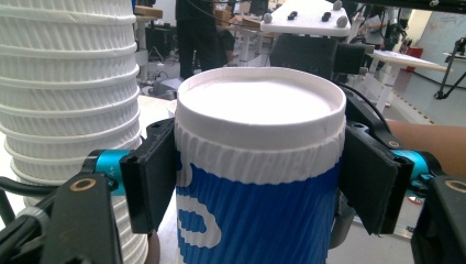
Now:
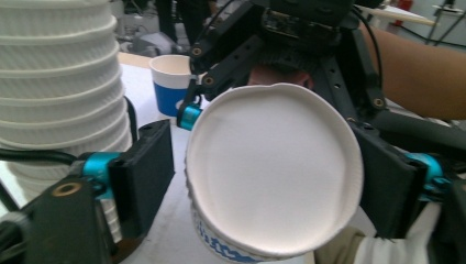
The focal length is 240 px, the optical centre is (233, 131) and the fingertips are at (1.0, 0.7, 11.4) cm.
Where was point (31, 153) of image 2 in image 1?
[47, 188]
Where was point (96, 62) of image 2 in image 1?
[117, 104]
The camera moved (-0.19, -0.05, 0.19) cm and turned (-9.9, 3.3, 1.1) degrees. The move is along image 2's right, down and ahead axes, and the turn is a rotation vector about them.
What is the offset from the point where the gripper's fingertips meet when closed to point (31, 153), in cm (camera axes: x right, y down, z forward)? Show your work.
Same point in image 1: (47, 188)
Lens distortion: small
Without the rotation = (47, 188) rotated by (9.9, -3.3, -1.1) degrees = (30, 151)
Shift in y = 151 - 153 = -2 px, too small to triangulate
Estimated depth: about 13.2 cm
Right of the camera: about -11.3 cm
Down from the camera: about 1.2 cm
From the fingertips = (right, down, depth) - fingertips = (-11.3, 1.2, 13.2) - (1.0, 0.7, 11.4) = (-12.3, 0.5, 1.8) cm
Between the fingers? no
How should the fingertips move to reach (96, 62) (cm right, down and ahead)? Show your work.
Same point in image 1: (117, 104)
Lens distortion: small
Without the rotation = (117, 104) rotated by (9.9, -3.3, -1.1) degrees = (94, 62)
Shift in x = 94 - 96 = -2 px, too small to triangulate
Estimated depth: about 12.8 cm
Right of the camera: about -7.4 cm
Down from the camera: about -3.8 cm
From the fingertips = (right, down, depth) - fingertips = (-7.4, -3.8, 12.8) - (1.0, 0.7, 11.4) = (-8.4, -4.5, 1.4) cm
Between the fingers? no
